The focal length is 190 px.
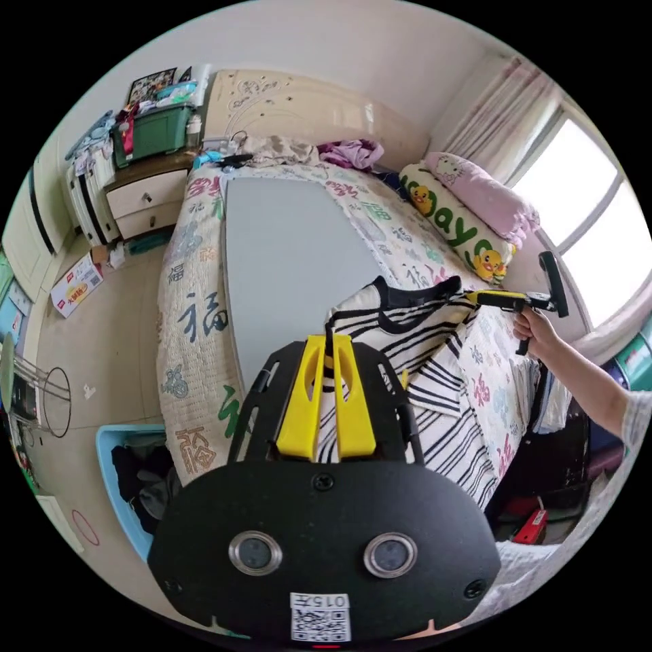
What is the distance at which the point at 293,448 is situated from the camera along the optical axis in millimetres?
61

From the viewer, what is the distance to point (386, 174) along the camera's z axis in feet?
3.35

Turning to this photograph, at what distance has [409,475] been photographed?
1.79 inches

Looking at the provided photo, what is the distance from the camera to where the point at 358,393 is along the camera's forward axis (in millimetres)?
81

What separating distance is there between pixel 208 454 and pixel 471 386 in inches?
24.93

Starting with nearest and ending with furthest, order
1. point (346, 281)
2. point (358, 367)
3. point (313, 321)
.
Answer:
point (358, 367)
point (313, 321)
point (346, 281)

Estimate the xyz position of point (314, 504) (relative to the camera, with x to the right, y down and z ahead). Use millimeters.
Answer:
(-4, 47, 40)

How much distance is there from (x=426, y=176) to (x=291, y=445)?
1372 mm

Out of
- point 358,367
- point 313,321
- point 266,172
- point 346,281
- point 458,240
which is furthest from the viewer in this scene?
point 458,240

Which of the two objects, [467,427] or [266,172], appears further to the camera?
[266,172]

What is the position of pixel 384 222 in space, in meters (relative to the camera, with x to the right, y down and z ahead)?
(0.229, -0.452, 0.692)

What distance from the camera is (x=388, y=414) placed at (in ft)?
0.23

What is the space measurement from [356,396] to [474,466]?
1.756 feet

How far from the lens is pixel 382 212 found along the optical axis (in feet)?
2.42

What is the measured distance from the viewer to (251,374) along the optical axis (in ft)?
0.91

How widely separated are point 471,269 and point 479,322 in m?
0.43

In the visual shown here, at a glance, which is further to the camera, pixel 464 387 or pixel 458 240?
pixel 458 240

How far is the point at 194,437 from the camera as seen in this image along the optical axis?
225mm

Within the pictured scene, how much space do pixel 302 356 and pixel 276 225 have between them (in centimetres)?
48.0

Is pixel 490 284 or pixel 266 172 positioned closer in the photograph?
pixel 266 172

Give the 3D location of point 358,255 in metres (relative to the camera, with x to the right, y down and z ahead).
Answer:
(0.085, -0.216, 0.504)

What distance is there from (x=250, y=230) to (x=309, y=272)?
19.6 centimetres

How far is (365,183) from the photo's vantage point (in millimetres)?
881
